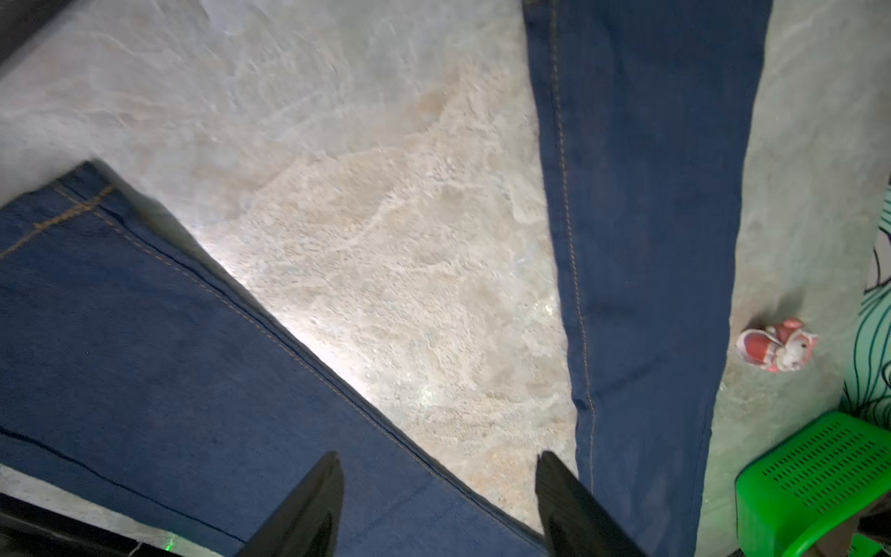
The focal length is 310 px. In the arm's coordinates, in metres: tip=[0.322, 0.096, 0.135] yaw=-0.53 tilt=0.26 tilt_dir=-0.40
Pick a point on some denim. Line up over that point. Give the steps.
Denim: at (171, 409)
Where the gripper would land: (385, 285)
Gap right in the picture ≈ -0.140 m
Gap up in the picture ≈ -0.064 m
Picture right, in the arm's axes = (cos(yaw), sin(yaw)) = (cos(-0.53), sin(-0.53)) = (0.863, -0.506)
Picture up, in the arm's axes = (-sin(yaw), cos(yaw)) = (0.506, 0.863)
Move = gap right * picture right + gap up * picture up = -0.140 * (0.863, -0.506) + (-0.064) * (0.506, 0.863) = (-0.153, 0.016) m
Goal = tip + move = (0.322, 0.096) + (-0.153, 0.016) = (0.169, 0.112) m
Length of the move = sqrt((-0.153)^2 + 0.016^2) = 0.154 m
Lined up before moving (within 0.02 m)? 0.154 >= 0.02, so no
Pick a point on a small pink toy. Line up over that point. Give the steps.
Small pink toy: at (778, 349)
Where the gripper would land: (385, 285)
Gap right in the picture ≈ 0.383 m
Gap up in the picture ≈ -0.099 m
Picture right, in the arm's axes = (cos(yaw), sin(yaw)) = (cos(-0.53), sin(-0.53)) = (0.863, -0.506)
Picture up, in the arm's axes = (-sin(yaw), cos(yaw)) = (0.506, 0.863)
Move = gap right * picture right + gap up * picture up = 0.383 * (0.863, -0.506) + (-0.099) * (0.506, 0.863) = (0.280, -0.279) m
Goal = tip + move = (0.322, 0.096) + (0.280, -0.279) = (0.602, -0.183) m
Length of the move = sqrt(0.280^2 + (-0.279)^2) = 0.395 m
Lined up before moving (within 0.02 m)? 0.395 >= 0.02, so no
